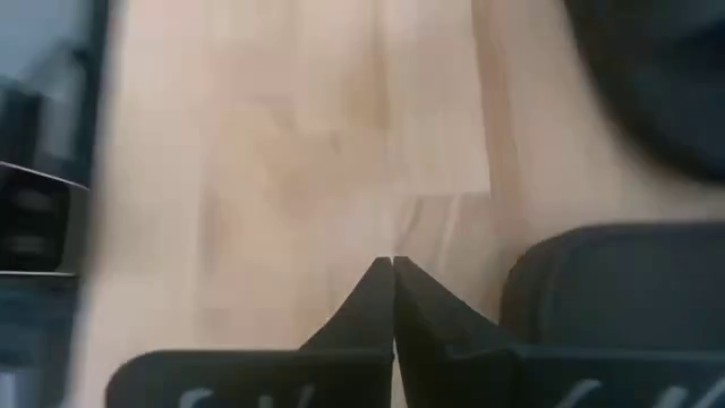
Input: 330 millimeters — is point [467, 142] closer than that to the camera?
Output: yes
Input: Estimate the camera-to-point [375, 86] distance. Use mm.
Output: 189
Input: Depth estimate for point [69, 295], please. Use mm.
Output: 178
